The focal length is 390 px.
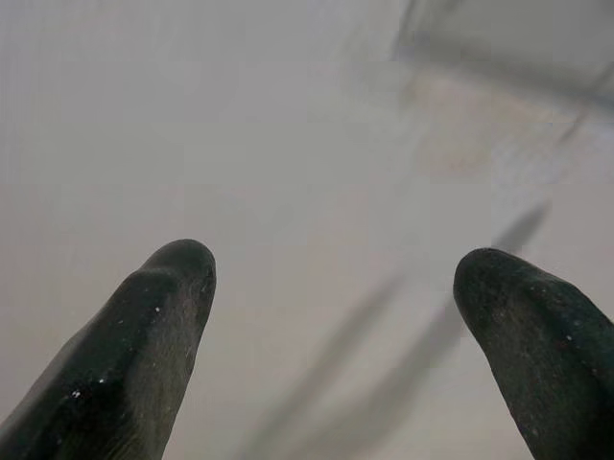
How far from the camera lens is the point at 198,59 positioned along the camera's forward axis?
0.515 feet

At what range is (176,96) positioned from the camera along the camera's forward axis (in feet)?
0.54

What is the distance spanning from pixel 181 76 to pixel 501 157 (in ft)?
0.49

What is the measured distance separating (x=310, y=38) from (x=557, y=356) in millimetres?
137

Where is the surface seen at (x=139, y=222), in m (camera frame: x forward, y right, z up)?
(0.204, -0.090, 0.004)

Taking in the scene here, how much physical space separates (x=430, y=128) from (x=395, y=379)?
197 millimetres

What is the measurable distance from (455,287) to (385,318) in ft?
0.50

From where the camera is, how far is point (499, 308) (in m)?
0.08

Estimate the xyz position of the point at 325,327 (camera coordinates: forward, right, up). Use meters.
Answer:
(0.256, 0.010, -0.064)

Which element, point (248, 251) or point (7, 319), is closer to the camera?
point (248, 251)

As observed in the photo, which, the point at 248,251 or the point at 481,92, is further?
the point at 248,251

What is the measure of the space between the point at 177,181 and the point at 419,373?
0.22 metres

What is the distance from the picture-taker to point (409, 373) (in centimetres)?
28.8

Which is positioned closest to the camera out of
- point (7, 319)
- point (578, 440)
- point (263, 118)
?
point (578, 440)

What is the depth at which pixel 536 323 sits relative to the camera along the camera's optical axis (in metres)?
0.07

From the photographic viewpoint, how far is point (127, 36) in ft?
0.50

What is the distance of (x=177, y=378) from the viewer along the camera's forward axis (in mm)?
78

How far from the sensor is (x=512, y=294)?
0.262 ft

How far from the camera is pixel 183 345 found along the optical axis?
0.264ft

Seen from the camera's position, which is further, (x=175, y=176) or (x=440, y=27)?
(x=175, y=176)

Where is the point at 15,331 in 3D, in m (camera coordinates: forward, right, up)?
(0.255, -0.194, -0.066)

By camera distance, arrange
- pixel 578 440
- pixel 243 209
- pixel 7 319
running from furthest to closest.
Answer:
pixel 7 319 → pixel 243 209 → pixel 578 440
